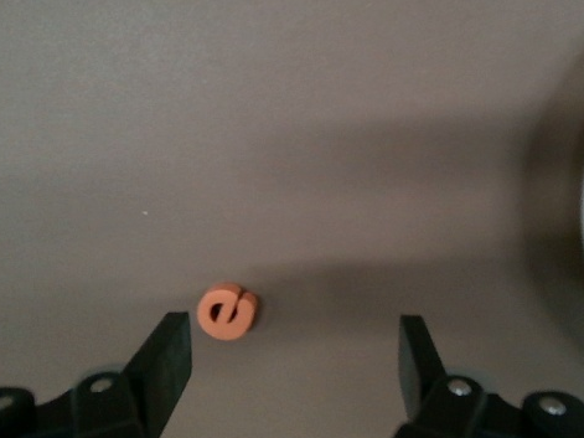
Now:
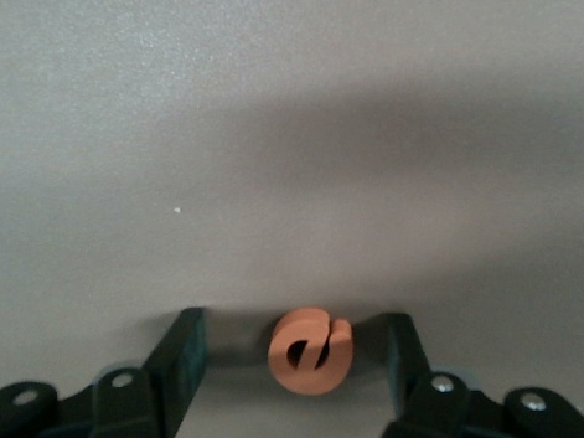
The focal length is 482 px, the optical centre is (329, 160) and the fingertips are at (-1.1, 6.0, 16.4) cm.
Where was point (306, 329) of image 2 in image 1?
[223, 296]
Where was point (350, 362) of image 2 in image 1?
[251, 319]
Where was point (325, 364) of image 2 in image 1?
[234, 319]
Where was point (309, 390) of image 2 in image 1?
[223, 336]
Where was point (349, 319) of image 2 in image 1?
[255, 290]
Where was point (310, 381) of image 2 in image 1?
[224, 330]
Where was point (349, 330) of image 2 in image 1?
[252, 297]
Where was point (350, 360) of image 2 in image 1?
[251, 318]
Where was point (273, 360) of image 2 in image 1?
[200, 315]
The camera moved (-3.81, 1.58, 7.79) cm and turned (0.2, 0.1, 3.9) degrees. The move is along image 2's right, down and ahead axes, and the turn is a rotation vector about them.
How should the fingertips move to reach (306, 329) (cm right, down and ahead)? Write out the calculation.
Match in image 1: (223, 296)
Lens distortion: small
With the camera's turn undone = (223, 296) rotated by (-0.2, -0.1, -3.9) degrees = (232, 305)
Disparity in x = 232 - 306 = -74 px
Pixels from centre = 232 - 329 = -97 px
Depth = (focal length × move right - pixels from centre × move ahead) / disparity = (482 × (-3.81) - (-97) × 7.79) / (-74) = (-1836.42 - (-755.63)) / (-74) = -1080.79 / (-74) = 14.6 cm
Right of the camera = (x - centre x) × depth / focal length = (306 - 329) × 14.6 / 482 = -0.7 cm
Down from the camera = (y - centre y) × depth / focal length = (329 - 160) × 14.6 / 482 = 5.1 cm
Offset = (right, down, depth) - fingertips = (-0.7, 5.1, 14.6) - (-1.1, 6.0, 16.4) = (0.4, -0.9, -1.8) cm
Is that point where the fingertips would close? maybe
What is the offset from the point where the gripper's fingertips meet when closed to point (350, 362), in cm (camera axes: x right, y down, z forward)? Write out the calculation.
Match in image 1: (251, 319)
Lens distortion: small
With the camera's turn undone = (251, 319) rotated by (-0.2, -0.1, -3.9) degrees = (261, 326)
Disparity in x = 261 - 350 = -89 px
Pixels from centre = 261 - 329 = -68 px
Depth = (focal length × move right - pixels from centre × move ahead) / disparity = (482 × (-3.81) - (-68) × 7.79) / (-89) = (-1836.42 - (-529.72)) / (-89) = -1306.7 / (-89) = 14.7 cm
Right of the camera = (x - centre x) × depth / focal length = (350 - 329) × 14.7 / 482 = 0.6 cm
Down from the camera = (y - centre y) × depth / focal length = (362 - 160) × 14.7 / 482 = 6.2 cm
Offset = (right, down, depth) - fingertips = (0.6, 6.2, 14.7) - (-1.1, 6.0, 16.4) = (1.7, 0.2, -1.7) cm
Is that point where the fingertips would close? yes
